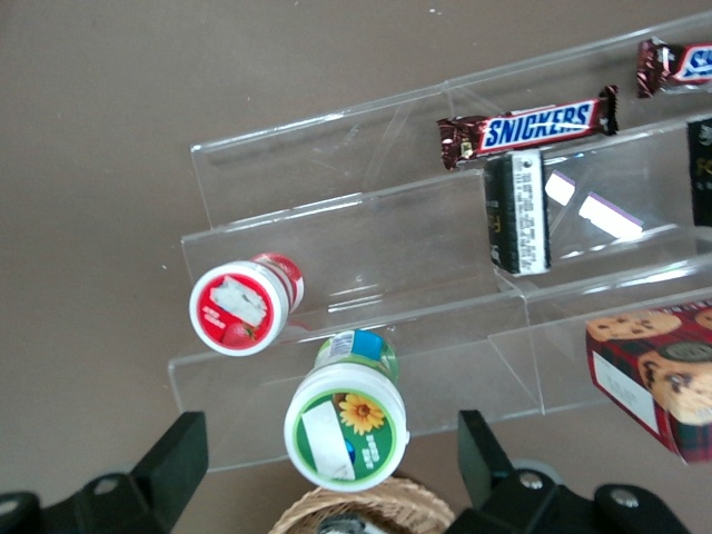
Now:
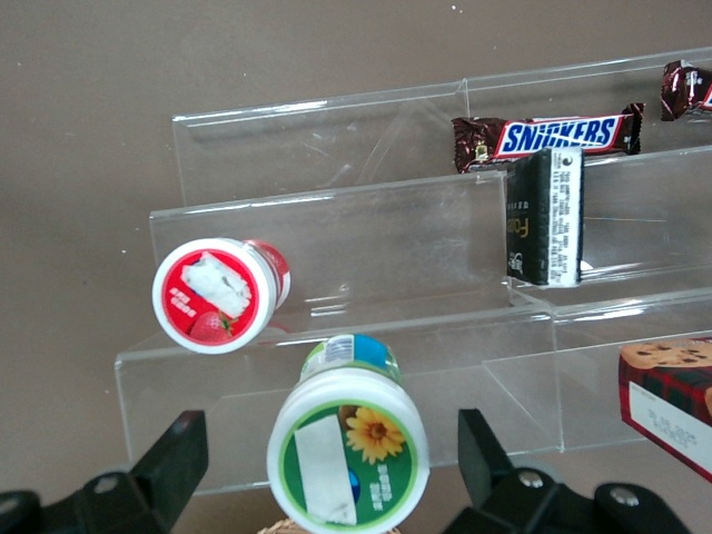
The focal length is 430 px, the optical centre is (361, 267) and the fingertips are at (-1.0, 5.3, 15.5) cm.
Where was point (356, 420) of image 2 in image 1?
[346, 404]
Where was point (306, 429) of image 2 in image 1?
[310, 413]
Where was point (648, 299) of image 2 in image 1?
[608, 278]
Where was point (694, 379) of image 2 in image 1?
[635, 349]
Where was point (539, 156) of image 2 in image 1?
[502, 161]
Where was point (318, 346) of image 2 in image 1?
[326, 342]
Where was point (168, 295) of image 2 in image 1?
[202, 312]
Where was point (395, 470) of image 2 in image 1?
[380, 438]
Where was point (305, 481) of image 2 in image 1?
[313, 450]
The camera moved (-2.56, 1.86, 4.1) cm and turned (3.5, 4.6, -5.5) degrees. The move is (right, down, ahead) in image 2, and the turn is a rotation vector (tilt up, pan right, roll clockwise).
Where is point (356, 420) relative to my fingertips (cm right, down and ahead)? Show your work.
Same point in image 1: (346, 404)
Lens distortion: small
Without the rotation = (346, 404) rotated by (-3.5, -4.6, 5.5) degrees = (296, 431)
Parallax in x = 296 - 356 = -60 px
Pixels from centre = 296 - 361 = -65 px
Depth = (focal length · move right - pixels from centre · move ahead) / parallax = (430 · (-2.56) - (-65) · 4.1) / (-60) = (-1100.8 - (-266.5)) / (-60) = -834.3 / (-60) = 13.9 cm
Right of the camera = (x - centre x) · depth / focal length = (356 - 361) · 13.9 / 430 = -0.2 cm
Down from the camera = (y - centre y) · depth / focal length = (420 - 267) · 13.9 / 430 = 4.9 cm
From the fingertips = (right, down, depth) - fingertips = (-0.2, 4.9, 13.9) - (-1.0, 5.3, 15.5) = (0.8, -0.4, -1.6) cm
Would the fingertips close on that exact spot? yes
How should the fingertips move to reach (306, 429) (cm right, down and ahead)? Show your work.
Same point in image 1: (310, 413)
Lens distortion: small
Without the rotation = (310, 413) rotated by (-3.5, -4.6, 5.5) degrees = (257, 438)
Parallax in x = 257 - 306 = -49 px
Pixels from centre = 257 - 361 = -104 px
Depth = (focal length · move right - pixels from centre · move ahead) / parallax = (430 · (-2.56) - (-104) · 4.1) / (-49) = (-1100.8 - (-426.4)) / (-49) = -674.4 / (-49) = 13.8 cm
Right of the camera = (x - centre x) · depth / focal length = (306 - 361) · 13.8 / 430 = -1.8 cm
Down from the camera = (y - centre y) · depth / focal length = (429 - 267) · 13.8 / 430 = 5.2 cm
From the fingertips = (right, down, depth) - fingertips = (-1.8, 5.2, 13.8) - (-1.0, 5.3, 15.5) = (-0.8, -0.1, -1.7) cm
Would the fingertips close on that exact spot? yes
